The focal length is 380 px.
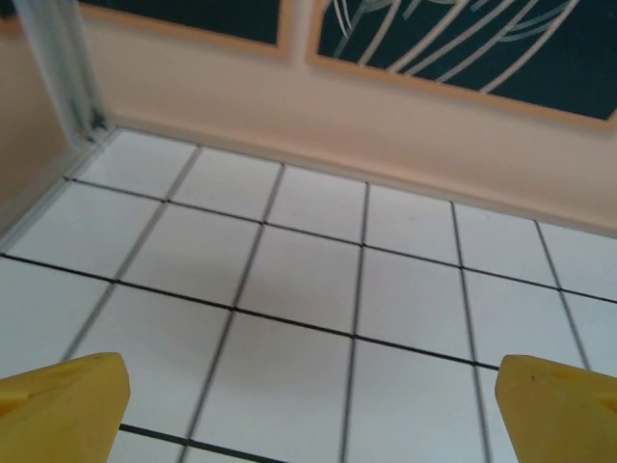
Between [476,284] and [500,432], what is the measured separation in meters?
0.13

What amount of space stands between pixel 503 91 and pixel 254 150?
0.28m

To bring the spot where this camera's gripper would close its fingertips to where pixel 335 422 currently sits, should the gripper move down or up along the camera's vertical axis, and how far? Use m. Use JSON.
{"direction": "down", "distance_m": 0.095}

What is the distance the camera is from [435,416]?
27.3cm

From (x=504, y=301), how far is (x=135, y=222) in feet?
1.16

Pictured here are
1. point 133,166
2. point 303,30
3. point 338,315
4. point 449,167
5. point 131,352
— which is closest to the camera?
point 131,352

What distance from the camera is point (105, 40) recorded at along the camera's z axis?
1.363 ft

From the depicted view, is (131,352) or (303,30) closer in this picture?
(131,352)

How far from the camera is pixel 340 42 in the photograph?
382mm

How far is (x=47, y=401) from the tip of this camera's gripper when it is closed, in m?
0.06

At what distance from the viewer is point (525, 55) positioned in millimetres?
361

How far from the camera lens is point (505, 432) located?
272mm

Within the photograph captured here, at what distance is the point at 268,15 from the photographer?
14.83 inches

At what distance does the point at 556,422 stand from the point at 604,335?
35.6 cm

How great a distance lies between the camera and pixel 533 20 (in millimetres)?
341

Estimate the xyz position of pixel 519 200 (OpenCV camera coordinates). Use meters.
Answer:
(0.257, -0.041, 0.459)

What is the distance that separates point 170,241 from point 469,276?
0.28 meters

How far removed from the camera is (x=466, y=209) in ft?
1.43

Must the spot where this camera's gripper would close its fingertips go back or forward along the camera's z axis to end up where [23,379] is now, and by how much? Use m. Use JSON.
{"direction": "back", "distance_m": 0.019}

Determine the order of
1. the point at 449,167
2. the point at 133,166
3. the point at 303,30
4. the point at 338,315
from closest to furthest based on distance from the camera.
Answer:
the point at 338,315 → the point at 303,30 → the point at 133,166 → the point at 449,167

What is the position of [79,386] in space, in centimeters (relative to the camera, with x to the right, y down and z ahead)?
(-4.6, 3.1, 7.6)

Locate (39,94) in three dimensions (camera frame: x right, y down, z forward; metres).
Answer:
(-0.284, -0.148, 0.400)

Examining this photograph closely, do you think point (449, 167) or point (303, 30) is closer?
point (303, 30)

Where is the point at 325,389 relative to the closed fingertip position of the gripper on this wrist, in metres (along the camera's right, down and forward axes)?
(0.012, 0.078, 0.182)

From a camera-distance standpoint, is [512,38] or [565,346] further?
[512,38]

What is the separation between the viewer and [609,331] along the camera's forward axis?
0.35 meters

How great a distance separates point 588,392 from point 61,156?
472 millimetres
